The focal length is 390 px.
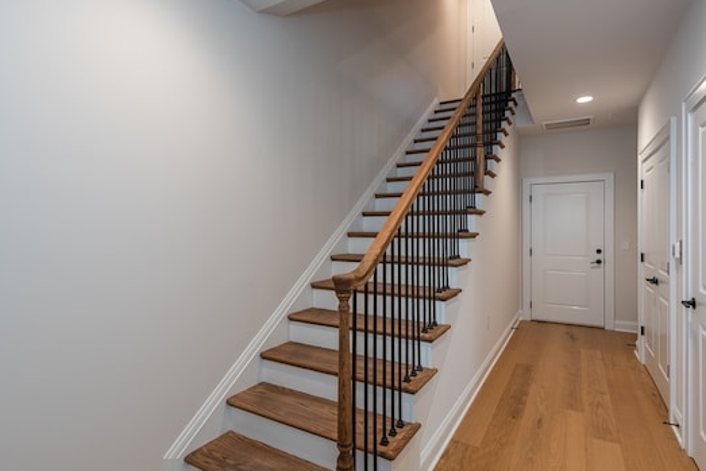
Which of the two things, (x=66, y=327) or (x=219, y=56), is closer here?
(x=66, y=327)

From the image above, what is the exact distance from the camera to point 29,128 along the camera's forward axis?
143 cm

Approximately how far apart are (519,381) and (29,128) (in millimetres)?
3454

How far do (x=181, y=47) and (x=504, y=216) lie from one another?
3215 mm

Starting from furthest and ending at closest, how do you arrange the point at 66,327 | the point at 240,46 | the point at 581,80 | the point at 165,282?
the point at 581,80, the point at 240,46, the point at 165,282, the point at 66,327

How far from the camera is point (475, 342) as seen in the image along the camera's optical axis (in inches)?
114

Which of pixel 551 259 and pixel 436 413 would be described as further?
pixel 551 259

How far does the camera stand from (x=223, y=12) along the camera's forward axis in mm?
2156

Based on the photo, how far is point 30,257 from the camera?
1.42 m

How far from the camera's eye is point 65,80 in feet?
5.01

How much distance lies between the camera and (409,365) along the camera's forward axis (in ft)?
6.48

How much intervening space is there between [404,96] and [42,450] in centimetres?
379

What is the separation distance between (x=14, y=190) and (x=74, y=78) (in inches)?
19.2

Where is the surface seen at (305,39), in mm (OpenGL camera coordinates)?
(-322, 1347, -2734)

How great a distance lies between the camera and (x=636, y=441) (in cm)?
221

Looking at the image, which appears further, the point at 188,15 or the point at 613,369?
the point at 613,369

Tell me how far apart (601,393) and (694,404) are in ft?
3.00

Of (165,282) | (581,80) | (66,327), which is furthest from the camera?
(581,80)

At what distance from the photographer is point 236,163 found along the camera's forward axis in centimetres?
220

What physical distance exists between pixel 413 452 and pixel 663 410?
2026 millimetres

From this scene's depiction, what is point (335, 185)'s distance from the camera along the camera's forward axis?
2.98m

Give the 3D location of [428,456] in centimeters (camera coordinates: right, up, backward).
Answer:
(40, -118, -200)

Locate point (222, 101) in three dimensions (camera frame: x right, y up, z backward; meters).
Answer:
(-0.70, 0.72, -2.14)
